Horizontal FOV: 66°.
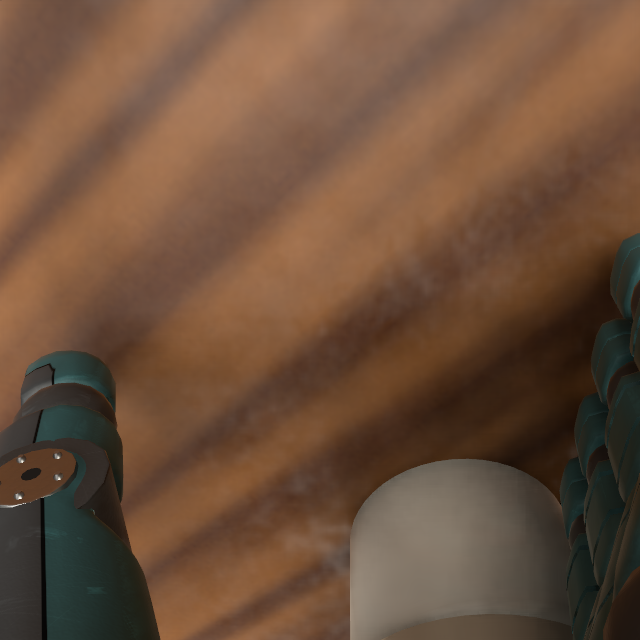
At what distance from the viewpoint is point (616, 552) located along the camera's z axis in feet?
0.27

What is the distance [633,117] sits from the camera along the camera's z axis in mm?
154

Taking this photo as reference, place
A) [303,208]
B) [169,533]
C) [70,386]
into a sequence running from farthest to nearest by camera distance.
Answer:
[169,533], [303,208], [70,386]

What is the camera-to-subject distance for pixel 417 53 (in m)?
0.15

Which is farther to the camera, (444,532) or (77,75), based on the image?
(444,532)

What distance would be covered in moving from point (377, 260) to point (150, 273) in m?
0.08

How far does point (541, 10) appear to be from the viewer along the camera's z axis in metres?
0.14

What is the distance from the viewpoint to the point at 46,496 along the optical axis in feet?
0.34

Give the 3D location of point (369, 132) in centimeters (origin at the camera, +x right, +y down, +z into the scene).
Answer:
(1.6, -6.1, 16.0)

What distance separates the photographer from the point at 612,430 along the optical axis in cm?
12.8

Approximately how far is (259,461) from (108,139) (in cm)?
14.1

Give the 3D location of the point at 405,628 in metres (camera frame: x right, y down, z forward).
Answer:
(0.027, 0.099, 0.158)

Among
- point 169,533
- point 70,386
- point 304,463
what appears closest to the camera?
point 70,386

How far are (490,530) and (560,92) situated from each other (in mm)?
148

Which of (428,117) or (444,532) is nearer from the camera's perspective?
(428,117)

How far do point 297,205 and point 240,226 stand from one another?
0.02 m

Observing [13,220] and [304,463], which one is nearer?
[13,220]

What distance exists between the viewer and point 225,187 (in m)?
0.17

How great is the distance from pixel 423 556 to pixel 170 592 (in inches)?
5.96

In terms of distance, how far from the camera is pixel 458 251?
0.17 metres

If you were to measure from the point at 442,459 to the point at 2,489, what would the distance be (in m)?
0.16

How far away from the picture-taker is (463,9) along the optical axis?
0.14 meters

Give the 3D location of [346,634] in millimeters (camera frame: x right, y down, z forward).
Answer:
(14, 167, 261)
